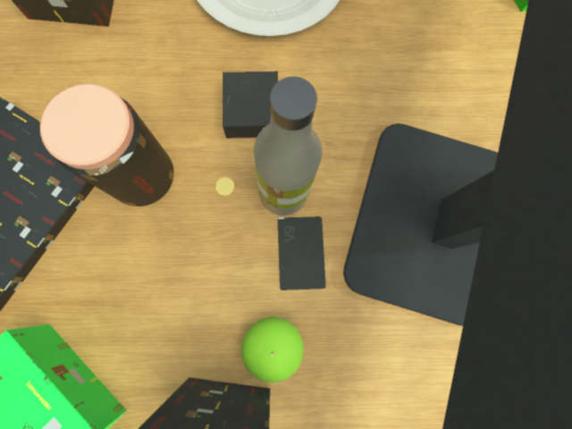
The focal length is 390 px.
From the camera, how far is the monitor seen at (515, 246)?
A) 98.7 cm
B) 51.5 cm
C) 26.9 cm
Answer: C) 26.9 cm
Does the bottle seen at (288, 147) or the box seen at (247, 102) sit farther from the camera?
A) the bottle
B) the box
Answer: B) the box
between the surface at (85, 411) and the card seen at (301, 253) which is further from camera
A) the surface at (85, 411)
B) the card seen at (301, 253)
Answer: B) the card seen at (301, 253)
